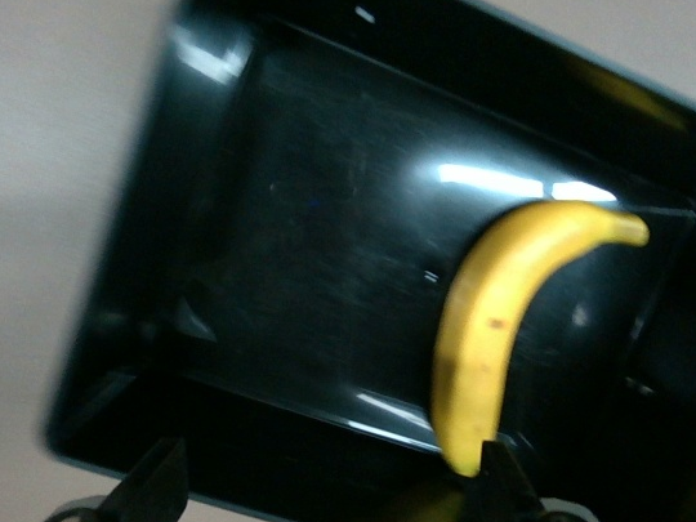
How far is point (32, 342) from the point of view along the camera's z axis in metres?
0.307

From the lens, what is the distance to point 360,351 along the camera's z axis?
318 mm

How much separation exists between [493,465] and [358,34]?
0.227 m

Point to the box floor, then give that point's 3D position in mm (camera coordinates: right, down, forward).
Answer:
[284, 235], at (-38, -15, 306)

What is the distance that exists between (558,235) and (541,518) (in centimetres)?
20.5

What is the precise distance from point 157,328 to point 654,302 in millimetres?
322

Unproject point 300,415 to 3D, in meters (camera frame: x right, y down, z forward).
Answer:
(-0.030, 0.100, 0.321)

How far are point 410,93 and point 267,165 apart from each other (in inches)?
3.76

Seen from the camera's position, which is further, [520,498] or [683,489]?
[683,489]

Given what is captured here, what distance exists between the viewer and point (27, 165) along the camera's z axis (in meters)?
0.294

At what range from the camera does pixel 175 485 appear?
14.2 cm

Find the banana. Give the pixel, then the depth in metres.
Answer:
[483,338], 0.280 metres

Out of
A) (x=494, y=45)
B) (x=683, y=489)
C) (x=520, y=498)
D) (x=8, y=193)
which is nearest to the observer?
(x=520, y=498)

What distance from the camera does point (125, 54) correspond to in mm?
289

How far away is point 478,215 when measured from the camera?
311 millimetres

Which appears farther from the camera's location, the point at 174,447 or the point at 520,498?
the point at 174,447

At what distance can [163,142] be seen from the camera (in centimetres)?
22.4

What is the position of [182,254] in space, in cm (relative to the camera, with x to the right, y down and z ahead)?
(-9.9, -0.4, 30.3)

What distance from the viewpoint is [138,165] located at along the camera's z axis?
20.7 centimetres
